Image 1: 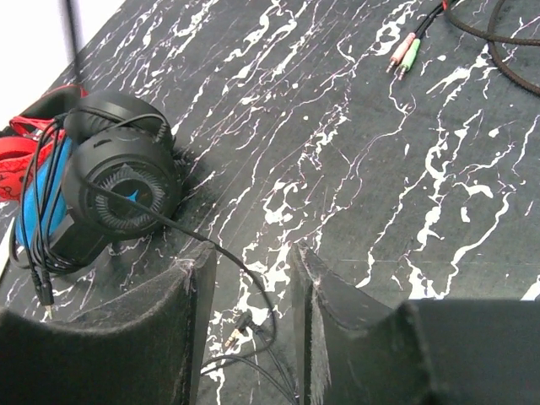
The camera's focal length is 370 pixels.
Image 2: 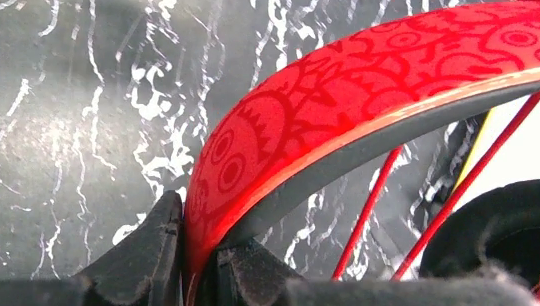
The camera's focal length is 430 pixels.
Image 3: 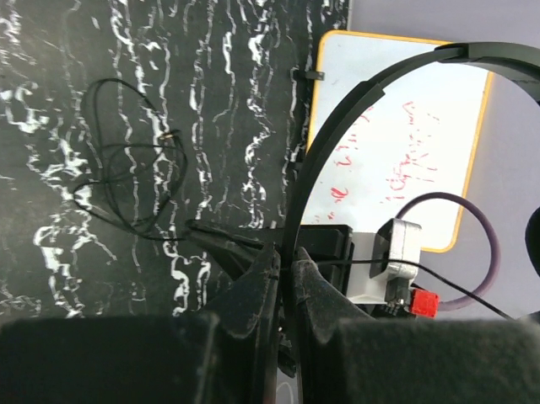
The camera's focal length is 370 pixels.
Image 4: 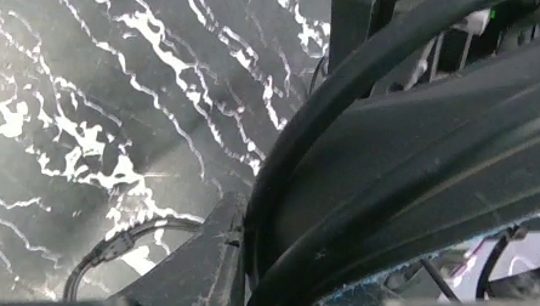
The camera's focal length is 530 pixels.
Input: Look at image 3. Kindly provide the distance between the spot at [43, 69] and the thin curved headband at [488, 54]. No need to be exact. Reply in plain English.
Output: My estimate is 37 cm.
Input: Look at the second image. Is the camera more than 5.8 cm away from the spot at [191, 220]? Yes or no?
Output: yes
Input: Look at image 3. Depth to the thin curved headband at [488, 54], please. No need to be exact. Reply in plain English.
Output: About 11 cm from the camera.
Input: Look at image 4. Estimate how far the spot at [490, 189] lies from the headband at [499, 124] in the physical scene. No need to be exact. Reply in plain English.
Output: About 1 cm, straight-line.
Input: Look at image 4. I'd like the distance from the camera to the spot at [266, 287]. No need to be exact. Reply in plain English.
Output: Looks like 9 cm.
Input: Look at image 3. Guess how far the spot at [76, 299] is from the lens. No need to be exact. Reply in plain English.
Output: Roughly 41 cm.
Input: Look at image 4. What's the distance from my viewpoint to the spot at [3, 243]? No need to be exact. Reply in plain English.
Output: It's about 34 cm away.
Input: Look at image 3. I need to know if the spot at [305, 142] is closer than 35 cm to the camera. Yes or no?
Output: no
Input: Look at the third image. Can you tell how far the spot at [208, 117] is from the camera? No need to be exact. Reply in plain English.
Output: It's roughly 49 cm from the lens.
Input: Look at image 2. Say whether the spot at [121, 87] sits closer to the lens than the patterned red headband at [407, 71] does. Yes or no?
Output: no
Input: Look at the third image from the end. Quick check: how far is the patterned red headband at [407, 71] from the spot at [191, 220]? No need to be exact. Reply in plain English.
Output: They're about 6 cm apart.
